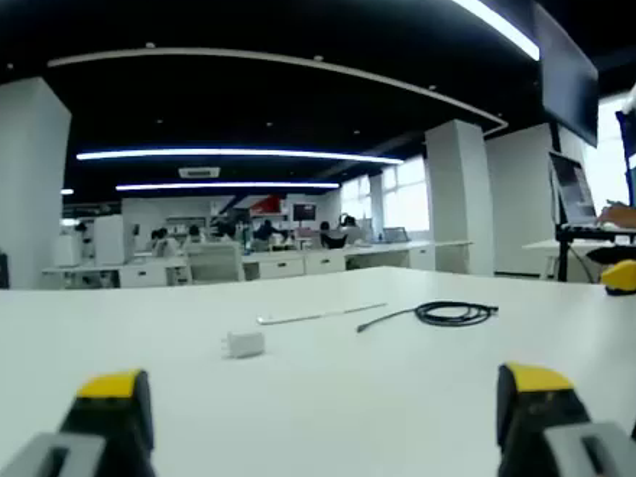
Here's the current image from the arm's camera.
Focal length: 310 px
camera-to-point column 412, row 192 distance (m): 6.19
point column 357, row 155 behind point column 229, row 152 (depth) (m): 0.85
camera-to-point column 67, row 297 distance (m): 0.78
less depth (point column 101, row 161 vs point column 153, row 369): point column 153, row 369
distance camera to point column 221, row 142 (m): 4.85
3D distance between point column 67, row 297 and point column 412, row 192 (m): 6.24
